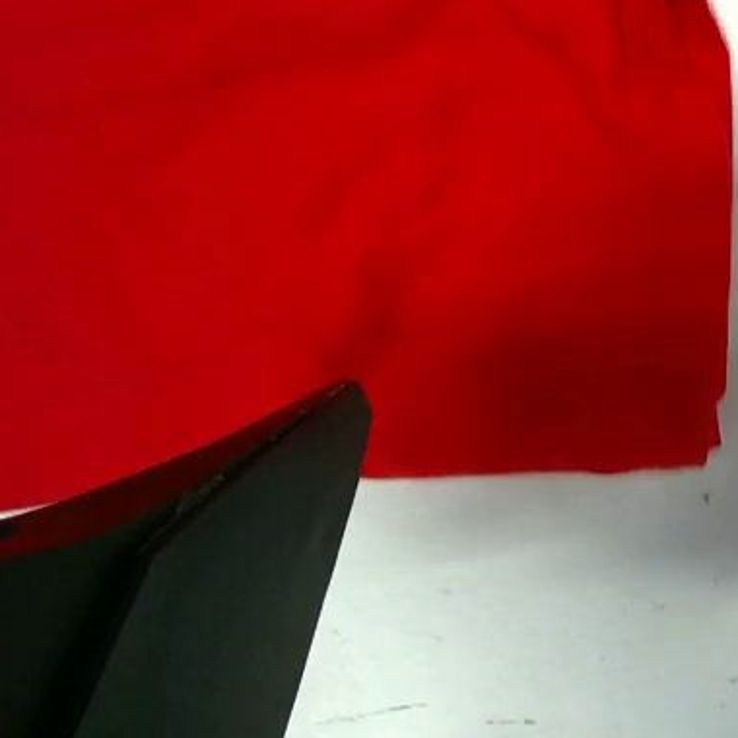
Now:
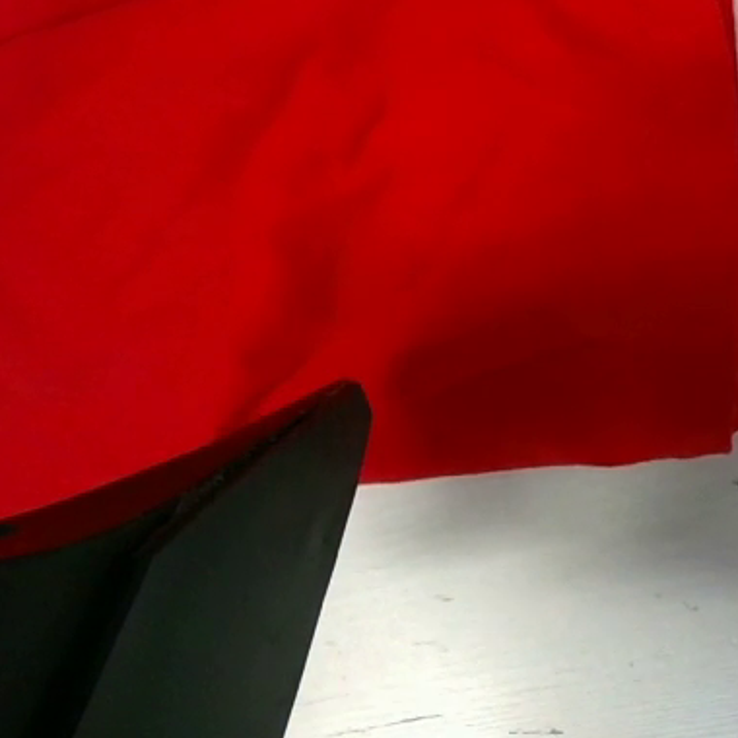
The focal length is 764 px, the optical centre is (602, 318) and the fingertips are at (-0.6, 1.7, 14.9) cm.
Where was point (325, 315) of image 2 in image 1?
[385, 334]
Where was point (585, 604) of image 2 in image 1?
[567, 601]
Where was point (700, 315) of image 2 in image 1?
[689, 353]
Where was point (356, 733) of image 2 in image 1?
[345, 721]
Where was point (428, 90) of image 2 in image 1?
[492, 164]
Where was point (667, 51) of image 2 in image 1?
[681, 153]
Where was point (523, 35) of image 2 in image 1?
[572, 132]
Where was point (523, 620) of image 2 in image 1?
[512, 614]
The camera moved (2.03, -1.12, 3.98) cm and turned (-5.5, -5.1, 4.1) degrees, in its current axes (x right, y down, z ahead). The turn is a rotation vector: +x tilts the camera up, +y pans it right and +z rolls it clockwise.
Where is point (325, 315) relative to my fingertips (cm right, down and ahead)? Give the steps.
In image 1: (385, 334)
Lens distortion: small
Without the rotation = (385, 334) rotated by (5.5, 5.1, -4.1) degrees = (456, 274)
Disparity in x = 456 - 325 = 131 px
Pixels from centre = 456 - 602 = -146 px
Depth = (focal length · move right - pixels from centre · move ahead) / disparity = (764 · 2.03 - (-146) · 3.98) / 131 = (1550.92 - (-581.08)) / 131 = 2132 / 131 = 16.3 cm
Right of the camera = (x - centre x) · depth / focal length = (325 - 602) · 16.3 / 764 = -5.9 cm
Down from the camera = (y - centre y) · depth / focal length = (315 - 318) · 16.3 / 764 = -0.1 cm
Offset = (right, down, depth) - fingertips = (-5.9, -0.1, 16.3) - (-0.6, 1.7, 14.9) = (-5.3, -1.8, 1.4) cm
Between the fingers? no
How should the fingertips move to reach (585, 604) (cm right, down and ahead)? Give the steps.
In image 1: (567, 601)
Lens distortion: small
Without the rotation = (567, 601) rotated by (5.5, 5.1, -4.1) degrees = (652, 520)
Disparity in y = 520 - 604 = -84 px
Pixels from centre = 520 - 318 = 202 px
Depth = (focal length · move down - pixels from centre · move ahead) / disparity = (764 · (-1.12) - 202 · 3.98) / (-84) = (-855.68 - 803.96) / (-84) = -1659.64 / (-84) = 19.8 cm
Right of the camera = (x - centre x) · depth / focal length = (585 - 602) · 19.8 / 764 = -0.4 cm
Down from the camera = (y - centre y) · depth / focal length = (604 - 318) · 19.8 / 764 = 7.4 cm
Offset = (right, down, depth) - fingertips = (-0.4, 7.4, 19.8) - (-0.6, 1.7, 14.9) = (0.2, 5.7, 4.9) cm
Between the fingers? no
